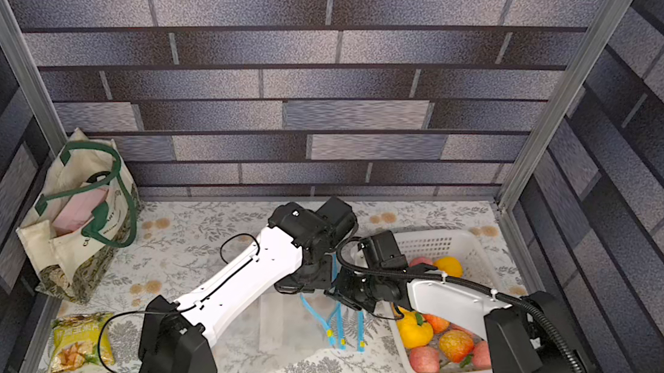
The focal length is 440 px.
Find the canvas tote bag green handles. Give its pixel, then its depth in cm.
(88, 213), 92.1 cm
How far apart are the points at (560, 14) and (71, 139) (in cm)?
110.5
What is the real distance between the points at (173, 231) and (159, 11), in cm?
52.3
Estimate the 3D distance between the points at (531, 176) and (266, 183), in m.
0.715
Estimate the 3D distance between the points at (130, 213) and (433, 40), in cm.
79.2
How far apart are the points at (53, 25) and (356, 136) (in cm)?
72.5
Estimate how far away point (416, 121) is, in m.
1.097
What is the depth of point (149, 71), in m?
0.981
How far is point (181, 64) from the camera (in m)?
0.966
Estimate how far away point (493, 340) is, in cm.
52.8
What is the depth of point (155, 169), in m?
1.200
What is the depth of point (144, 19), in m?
0.897
